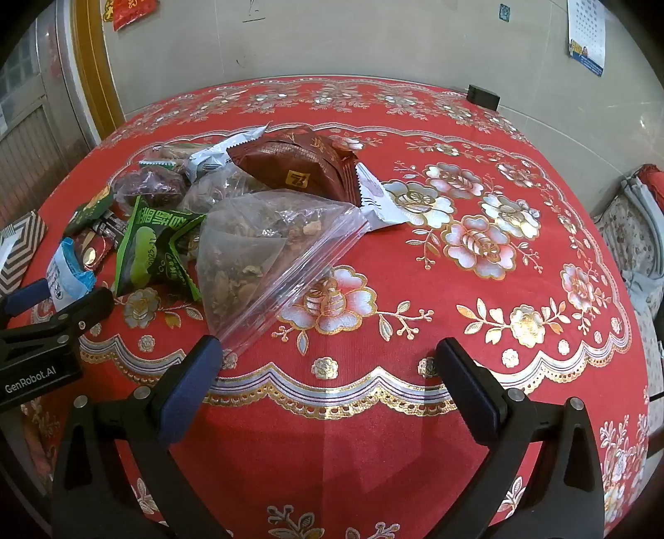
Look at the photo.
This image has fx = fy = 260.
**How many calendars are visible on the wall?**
One calendar

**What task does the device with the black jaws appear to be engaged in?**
It appears to be about to pick up or sort items from the pile on the table.

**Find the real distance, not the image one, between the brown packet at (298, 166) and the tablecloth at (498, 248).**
Around 14.3 cm

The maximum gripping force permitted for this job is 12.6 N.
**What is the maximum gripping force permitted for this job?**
The maximum permitted gripping force is 12.6 N.

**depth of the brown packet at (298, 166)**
Around 12.1 cm

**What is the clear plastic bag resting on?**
The table with the red floral cloth

